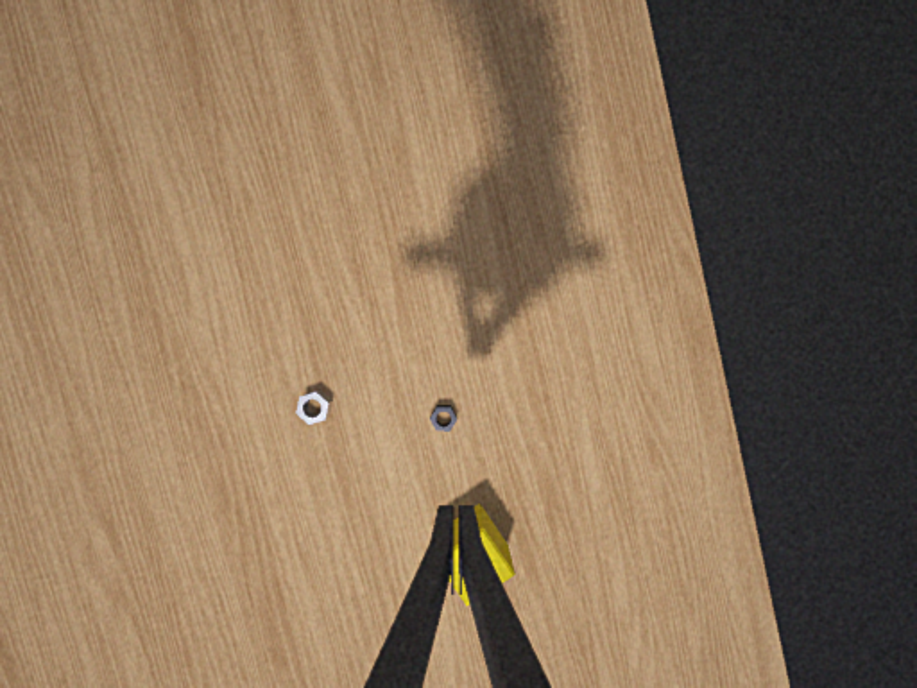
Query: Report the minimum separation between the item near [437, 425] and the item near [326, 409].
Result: 0.067 meters
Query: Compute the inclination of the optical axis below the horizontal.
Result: 87 deg
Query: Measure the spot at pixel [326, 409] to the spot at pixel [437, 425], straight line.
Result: 0.074 meters
